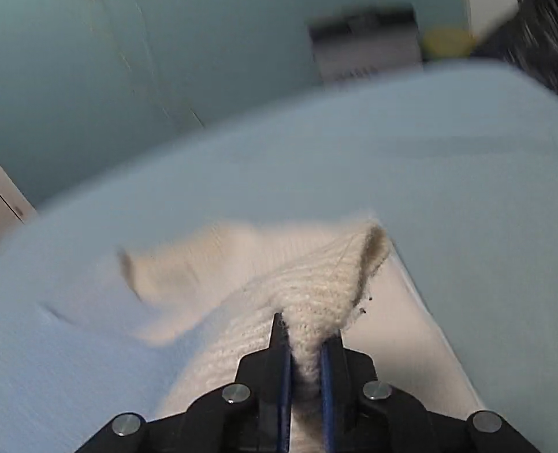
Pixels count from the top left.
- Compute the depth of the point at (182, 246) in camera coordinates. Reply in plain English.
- The z-distance from the camera to the point at (182, 246) is 16.5 inches.
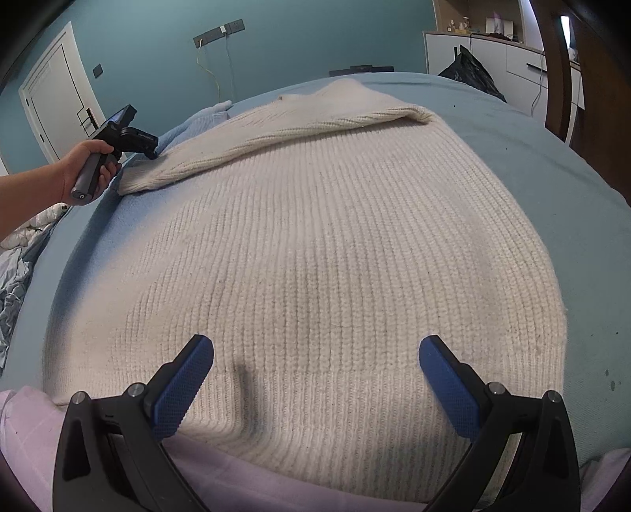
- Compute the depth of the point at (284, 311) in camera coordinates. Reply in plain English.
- The z-distance from the camera to the point at (284, 311) is 5.2 inches.
